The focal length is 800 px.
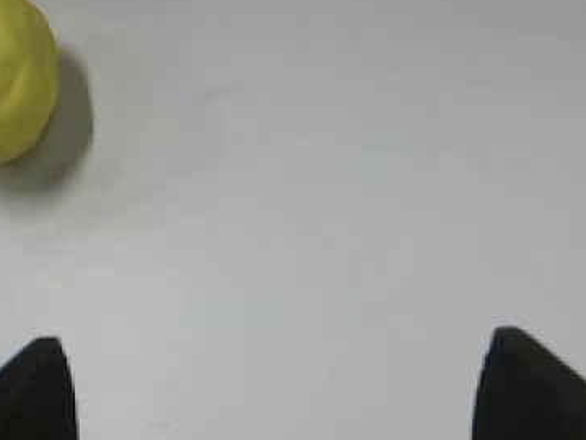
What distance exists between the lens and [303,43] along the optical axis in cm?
38.1

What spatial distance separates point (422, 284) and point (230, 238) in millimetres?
84

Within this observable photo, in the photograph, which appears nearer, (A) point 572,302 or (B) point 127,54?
(A) point 572,302

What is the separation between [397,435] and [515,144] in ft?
0.445

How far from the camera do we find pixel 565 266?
323mm

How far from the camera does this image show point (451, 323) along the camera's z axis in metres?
0.318

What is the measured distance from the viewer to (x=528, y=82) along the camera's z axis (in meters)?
0.359

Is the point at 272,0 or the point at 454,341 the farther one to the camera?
the point at 272,0

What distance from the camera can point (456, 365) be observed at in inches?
12.23

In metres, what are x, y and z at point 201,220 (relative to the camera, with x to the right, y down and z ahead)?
(-0.040, 0.000, 0.349)

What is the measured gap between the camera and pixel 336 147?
0.356 m

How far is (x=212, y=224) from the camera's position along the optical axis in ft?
1.139

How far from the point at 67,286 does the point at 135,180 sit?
0.056 meters

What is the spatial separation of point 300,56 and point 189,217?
0.095 meters

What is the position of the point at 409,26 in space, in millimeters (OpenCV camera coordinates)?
(55, -91, 378)

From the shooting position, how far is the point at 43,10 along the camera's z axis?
1.327 ft

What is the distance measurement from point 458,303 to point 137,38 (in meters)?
0.201

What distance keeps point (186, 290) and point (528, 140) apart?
0.527 feet

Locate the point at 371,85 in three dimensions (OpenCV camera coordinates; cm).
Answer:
(3.6, -6.1, 36.7)

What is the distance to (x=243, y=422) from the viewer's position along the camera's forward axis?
311 millimetres
